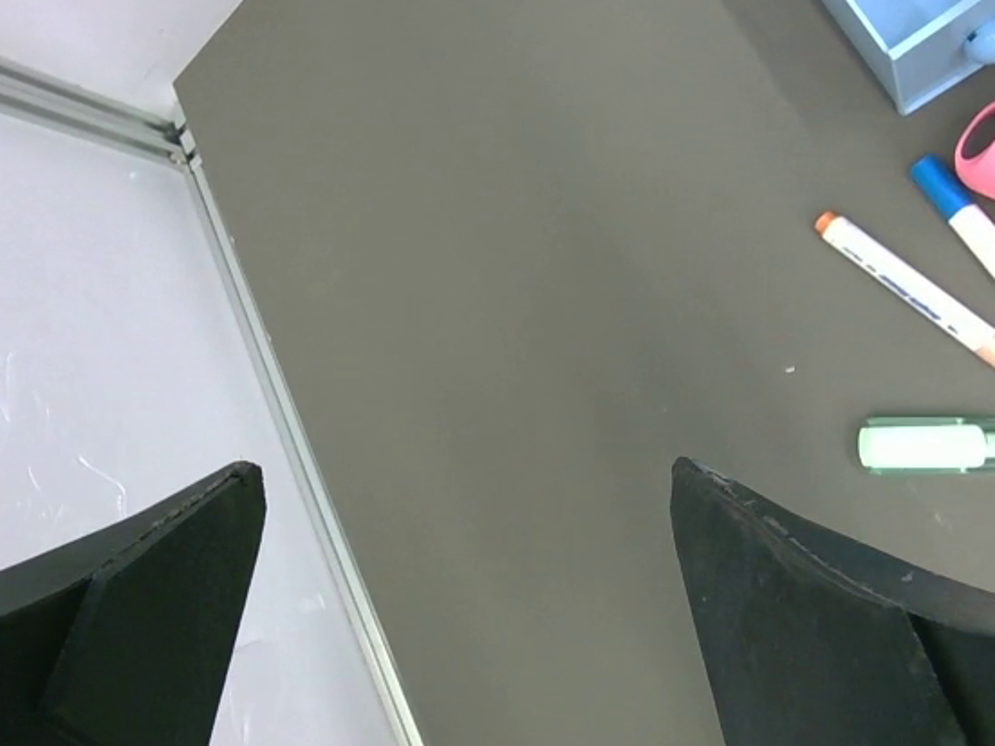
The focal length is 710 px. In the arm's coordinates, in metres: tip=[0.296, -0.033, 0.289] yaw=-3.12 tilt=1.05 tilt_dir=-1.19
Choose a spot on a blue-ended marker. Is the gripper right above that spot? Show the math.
Blue-ended marker: at (988, 244)
Where the gripper would land: (736, 455)
Error right in the image ≈ 0.114 m
Error up in the image ≈ 0.095 m
Image right, in the arm's axes = (cos(yaw), sin(yaw)) = (cos(-3.12), sin(-3.12)) = (-1.000, -0.022)
Image up, in the arm's axes = (-sin(yaw), cos(yaw)) = (0.022, -1.000)
Move = error right * image right + error up * image up = 0.114 * (-1.000, -0.022) + 0.095 * (0.022, -1.000) = (-0.112, -0.098) m
New position = tip + move = (0.296, -0.033) + (-0.112, -0.098) = (0.184, -0.131) m
Length of the move = sqrt((-0.112)^2 + (-0.098)^2) = 0.149 m
Lined up (within 0.02 m)? 0.149 >= 0.02, so no
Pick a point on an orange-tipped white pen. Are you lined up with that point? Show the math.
Orange-tipped white pen: at (836, 230)
Where the gripper would land: (736, 455)
Error right in the image ≈ 0.054 m
Error up in the image ≈ 0.111 m
Image right, in the arm's axes = (cos(yaw), sin(yaw)) = (cos(-3.12), sin(-3.12)) = (-1.000, -0.022)
Image up, in the arm's axes = (-sin(yaw), cos(yaw)) = (0.022, -1.000)
Move = error right * image right + error up * image up = 0.054 * (-1.000, -0.022) + 0.111 * (0.022, -1.000) = (-0.052, -0.112) m
New position = tip + move = (0.296, -0.033) + (-0.052, -0.112) = (0.244, -0.145) m
Length of the move = sqrt((-0.052)^2 + (-0.112)^2) = 0.123 m
Lined up (within 0.02 m)? 0.123 >= 0.02, so no
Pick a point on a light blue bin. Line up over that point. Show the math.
Light blue bin: at (968, 9)
Where the gripper would land: (736, 455)
Error right in the image ≈ 0.107 m
Error up in the image ≈ 0.170 m
Image right, in the arm's axes = (cos(yaw), sin(yaw)) = (cos(-3.12), sin(-3.12)) = (-1.000, -0.022)
Image up, in the arm's axes = (-sin(yaw), cos(yaw)) = (0.022, -1.000)
Move = error right * image right + error up * image up = 0.107 * (-1.000, -0.022) + 0.170 * (0.022, -1.000) = (-0.103, -0.172) m
New position = tip + move = (0.296, -0.033) + (-0.103, -0.172) = (0.193, -0.205) m
Length of the move = sqrt((-0.103)^2 + (-0.172)^2) = 0.200 m
Already lined up (within 0.02 m)? 0.200 >= 0.02, so no
